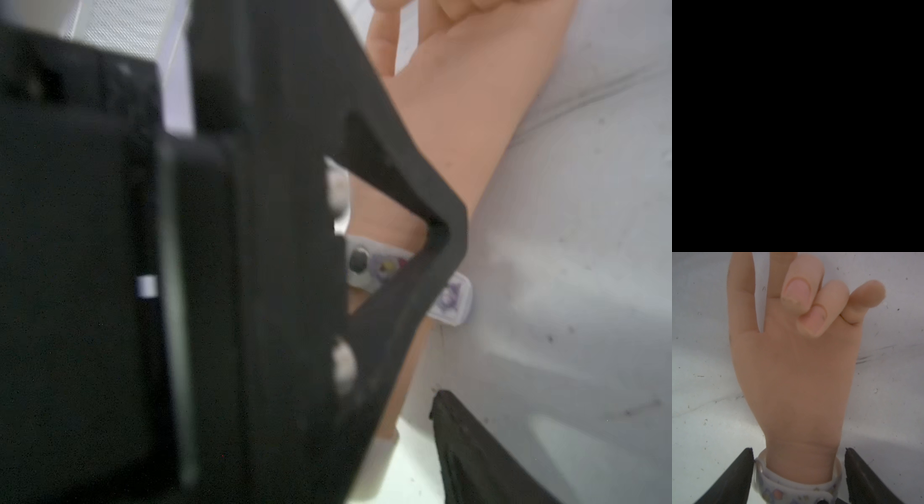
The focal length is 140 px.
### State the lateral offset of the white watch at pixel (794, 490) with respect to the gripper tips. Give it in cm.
0.4 cm left.

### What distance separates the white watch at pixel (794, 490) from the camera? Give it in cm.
8.3 cm.

